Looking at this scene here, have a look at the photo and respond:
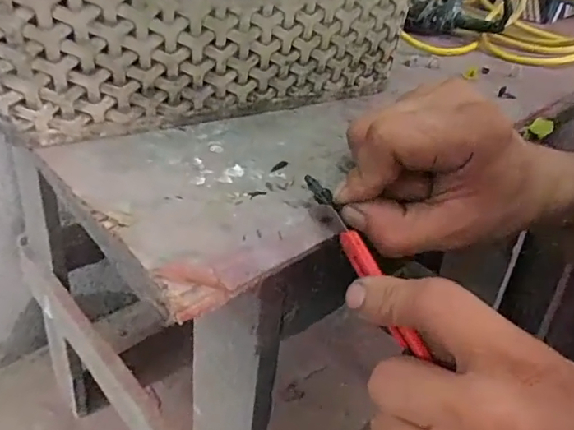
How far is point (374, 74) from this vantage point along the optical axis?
0.365 meters

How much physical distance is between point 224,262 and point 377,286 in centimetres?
6.6

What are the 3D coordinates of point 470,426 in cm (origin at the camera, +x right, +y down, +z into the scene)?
(6.5, 7.5, 18.3)

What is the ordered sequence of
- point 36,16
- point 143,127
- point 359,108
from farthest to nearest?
point 359,108
point 143,127
point 36,16

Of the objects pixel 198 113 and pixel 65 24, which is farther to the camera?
pixel 198 113

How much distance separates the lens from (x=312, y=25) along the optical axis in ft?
1.028

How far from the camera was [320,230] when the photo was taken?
0.251 metres

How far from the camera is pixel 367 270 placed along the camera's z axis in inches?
9.27

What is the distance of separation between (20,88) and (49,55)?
2.2cm

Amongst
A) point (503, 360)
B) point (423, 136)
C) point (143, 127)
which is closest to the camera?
point (503, 360)

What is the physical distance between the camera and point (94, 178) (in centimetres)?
26.0

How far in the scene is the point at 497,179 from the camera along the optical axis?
0.747 ft

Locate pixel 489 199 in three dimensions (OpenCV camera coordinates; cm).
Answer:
(9.3, -0.7, 23.1)

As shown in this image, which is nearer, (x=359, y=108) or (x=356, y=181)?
(x=356, y=181)

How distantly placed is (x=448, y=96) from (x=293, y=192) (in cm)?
9.0

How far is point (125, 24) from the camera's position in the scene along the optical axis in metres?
0.261

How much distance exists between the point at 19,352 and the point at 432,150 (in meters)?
0.979

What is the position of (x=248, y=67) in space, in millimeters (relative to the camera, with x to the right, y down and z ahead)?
(-23, -89, 309)

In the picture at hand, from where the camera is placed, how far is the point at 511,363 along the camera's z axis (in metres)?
0.182

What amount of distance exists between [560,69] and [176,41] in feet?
1.202

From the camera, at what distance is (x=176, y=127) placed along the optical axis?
310 millimetres

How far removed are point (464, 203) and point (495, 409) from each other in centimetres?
9.0

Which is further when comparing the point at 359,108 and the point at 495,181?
the point at 359,108
